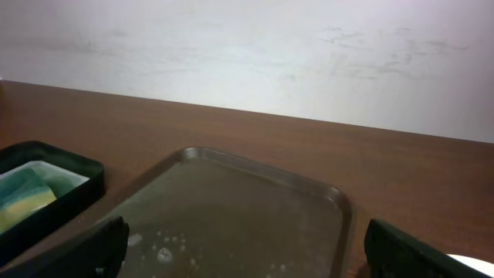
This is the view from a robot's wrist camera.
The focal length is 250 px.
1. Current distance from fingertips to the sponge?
0.361 m
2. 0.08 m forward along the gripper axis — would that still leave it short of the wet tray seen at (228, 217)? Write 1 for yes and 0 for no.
1
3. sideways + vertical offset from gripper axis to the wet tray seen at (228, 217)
left: 0.022 m, then down: 0.160 m
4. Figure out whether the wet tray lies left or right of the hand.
left
